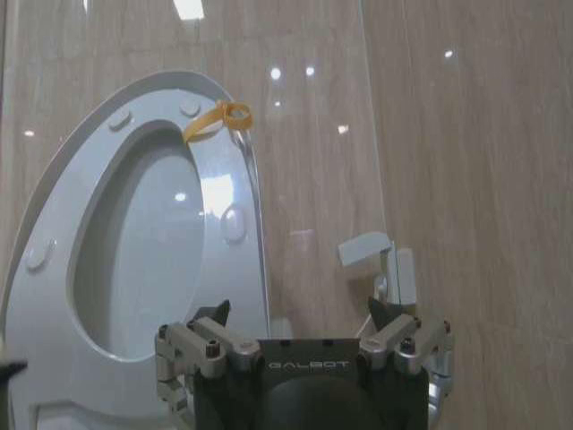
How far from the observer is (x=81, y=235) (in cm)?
44.6

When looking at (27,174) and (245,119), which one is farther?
(27,174)

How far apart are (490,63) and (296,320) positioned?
57.5 centimetres

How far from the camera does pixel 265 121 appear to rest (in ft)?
2.70

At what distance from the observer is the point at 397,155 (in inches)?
23.54

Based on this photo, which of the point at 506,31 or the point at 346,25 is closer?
the point at 506,31

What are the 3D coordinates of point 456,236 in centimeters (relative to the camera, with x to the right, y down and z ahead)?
(24.5, 1.6, 42.2)

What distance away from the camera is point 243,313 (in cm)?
39.4

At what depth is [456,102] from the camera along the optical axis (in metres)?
0.40

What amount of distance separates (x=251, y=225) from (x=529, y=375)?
35.5cm

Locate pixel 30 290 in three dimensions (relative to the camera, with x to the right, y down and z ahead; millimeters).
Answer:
(-366, 72, 405)

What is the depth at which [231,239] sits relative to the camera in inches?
16.21

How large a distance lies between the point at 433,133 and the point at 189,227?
1.361 ft

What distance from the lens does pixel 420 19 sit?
468mm

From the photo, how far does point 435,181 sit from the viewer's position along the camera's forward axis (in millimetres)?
466

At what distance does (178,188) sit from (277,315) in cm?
37.4

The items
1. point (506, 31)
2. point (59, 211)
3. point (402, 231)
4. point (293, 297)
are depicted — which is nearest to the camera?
point (506, 31)

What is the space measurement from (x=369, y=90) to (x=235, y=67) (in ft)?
1.27

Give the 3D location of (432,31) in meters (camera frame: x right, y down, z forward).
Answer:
(0.218, -0.217, 0.434)

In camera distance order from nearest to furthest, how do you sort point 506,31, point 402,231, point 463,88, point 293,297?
point 506,31, point 463,88, point 402,231, point 293,297

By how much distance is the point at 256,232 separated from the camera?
1.351ft

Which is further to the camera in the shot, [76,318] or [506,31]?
[76,318]

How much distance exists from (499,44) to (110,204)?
0.58 metres
